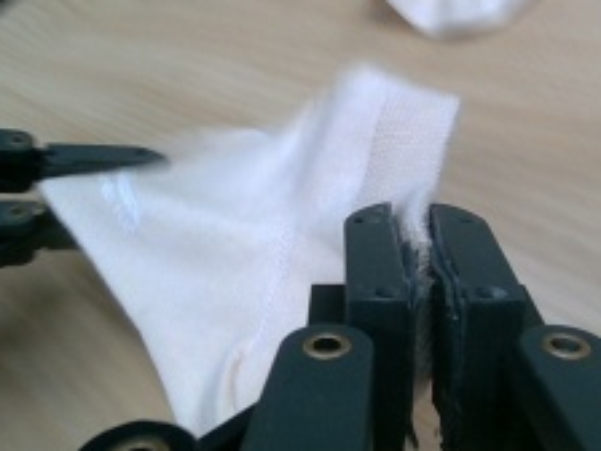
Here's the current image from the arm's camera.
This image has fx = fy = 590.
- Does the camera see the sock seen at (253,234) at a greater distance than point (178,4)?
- No
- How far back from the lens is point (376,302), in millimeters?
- 76 millimeters
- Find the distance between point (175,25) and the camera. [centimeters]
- 32 centimeters
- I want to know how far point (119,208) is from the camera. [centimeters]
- 20 centimeters
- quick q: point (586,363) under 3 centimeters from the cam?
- No
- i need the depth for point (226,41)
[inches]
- 12 inches
